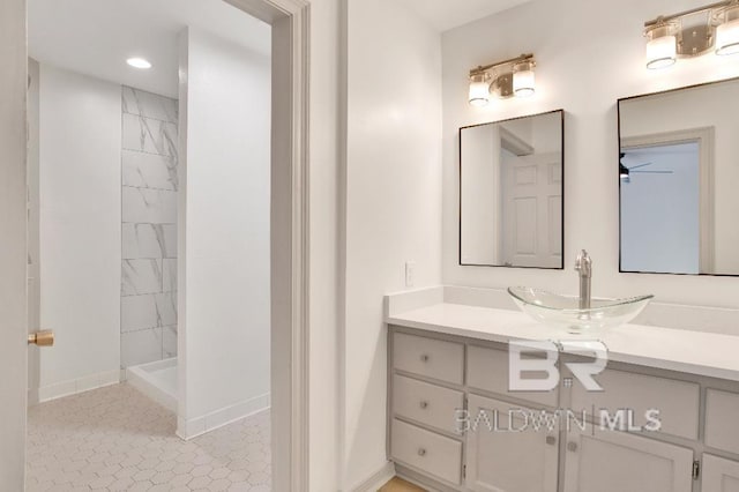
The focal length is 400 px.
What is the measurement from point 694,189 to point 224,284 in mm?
2645

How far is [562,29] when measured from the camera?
2.08 m

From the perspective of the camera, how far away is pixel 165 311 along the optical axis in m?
3.84

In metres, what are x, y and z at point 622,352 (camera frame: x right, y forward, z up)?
(0.89, 1.41, -0.37)

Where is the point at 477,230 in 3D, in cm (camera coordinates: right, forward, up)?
(64, 237, 9)

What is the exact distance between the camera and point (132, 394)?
10.6 ft

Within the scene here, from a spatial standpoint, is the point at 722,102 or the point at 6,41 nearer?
the point at 6,41

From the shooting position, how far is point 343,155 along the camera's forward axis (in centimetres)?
180

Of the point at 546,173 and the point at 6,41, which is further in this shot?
the point at 546,173

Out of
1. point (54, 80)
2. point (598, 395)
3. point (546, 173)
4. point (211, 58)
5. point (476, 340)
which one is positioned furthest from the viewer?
point (54, 80)

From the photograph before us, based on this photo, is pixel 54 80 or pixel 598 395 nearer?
pixel 598 395

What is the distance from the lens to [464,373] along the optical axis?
181cm

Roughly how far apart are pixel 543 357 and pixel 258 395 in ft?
6.98

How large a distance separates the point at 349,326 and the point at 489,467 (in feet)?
2.82

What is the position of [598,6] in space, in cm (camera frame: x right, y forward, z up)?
(113, 197, 118)

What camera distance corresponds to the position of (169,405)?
116 inches

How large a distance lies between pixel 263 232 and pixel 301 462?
1741 mm

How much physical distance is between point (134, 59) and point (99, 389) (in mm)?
2653

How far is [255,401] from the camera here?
2922 mm

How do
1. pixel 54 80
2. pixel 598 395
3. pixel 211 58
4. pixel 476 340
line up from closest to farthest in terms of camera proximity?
pixel 598 395 < pixel 476 340 < pixel 211 58 < pixel 54 80

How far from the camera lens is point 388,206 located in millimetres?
2055

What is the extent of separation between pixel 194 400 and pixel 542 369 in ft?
6.83

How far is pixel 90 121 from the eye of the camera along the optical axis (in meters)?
3.32
